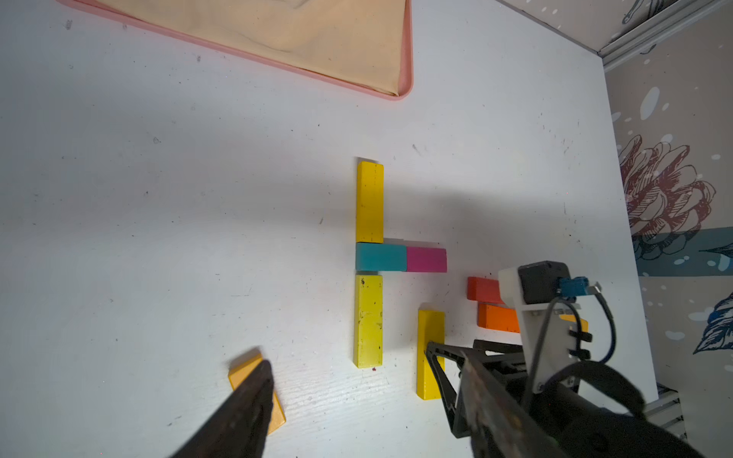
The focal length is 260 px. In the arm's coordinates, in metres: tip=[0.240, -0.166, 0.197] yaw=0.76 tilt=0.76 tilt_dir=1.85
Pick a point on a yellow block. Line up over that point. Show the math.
Yellow block: pixel (367, 313)
Where the gripper would land: (291, 311)
Gap right in the image ≈ 0.078 m
Gap up in the image ≈ -0.004 m
Image right, in the arm's axes = (cos(yaw), sin(yaw)) = (cos(0.76), sin(0.76)) = (0.725, 0.689)
Image up, in the arm's axes = (-sin(yaw), cos(yaw)) = (-0.689, 0.725)
Move = gap right * image right + gap up * image up = 0.078 * (0.725, 0.689) + (-0.004) * (-0.689, 0.725) = (0.059, 0.051) m
New position = tip + move = (0.240, -0.166) + (0.059, 0.051) = (0.299, -0.115) m
Length of the move = sqrt(0.059^2 + 0.051^2) = 0.078 m
Already lined up (within 0.02 m)? 0.078 >= 0.02, so no
